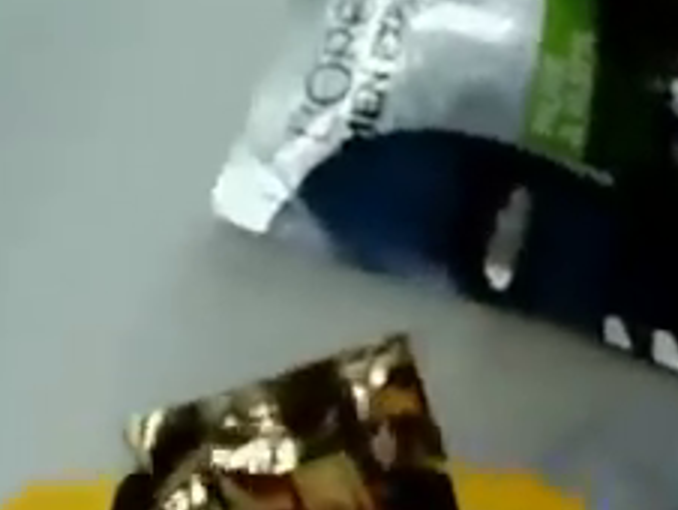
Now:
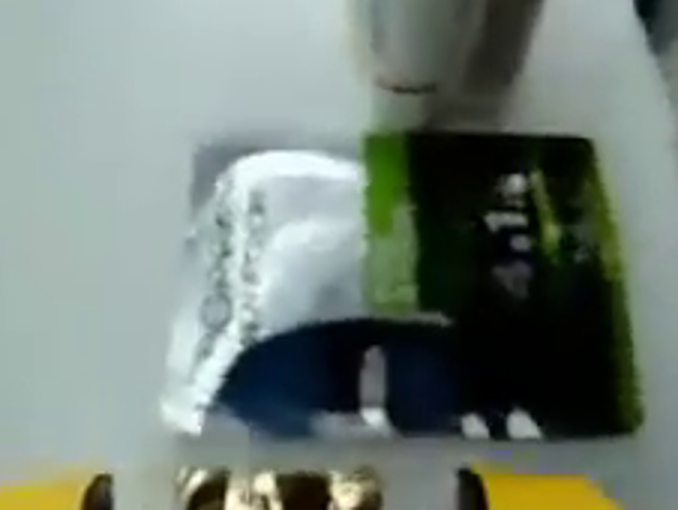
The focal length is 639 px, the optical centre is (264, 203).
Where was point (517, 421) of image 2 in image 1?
[663, 343]
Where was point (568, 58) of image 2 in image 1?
out of view
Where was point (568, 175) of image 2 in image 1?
out of view
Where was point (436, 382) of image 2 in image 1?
[582, 261]
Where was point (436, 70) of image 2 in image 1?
out of view
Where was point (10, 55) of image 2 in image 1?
out of view
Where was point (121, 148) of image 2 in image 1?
out of view
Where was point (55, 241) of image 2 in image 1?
out of view
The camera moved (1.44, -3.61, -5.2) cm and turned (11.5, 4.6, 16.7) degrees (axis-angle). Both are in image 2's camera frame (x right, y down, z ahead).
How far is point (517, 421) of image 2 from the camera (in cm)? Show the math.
In image 1: (663, 343)
Lens distortion: too large to triangulate
Depth by eye ≈ 18.1 cm
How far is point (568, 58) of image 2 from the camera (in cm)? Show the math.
In image 1: out of view, so can't triangulate
Depth by eye ≈ 26.0 cm
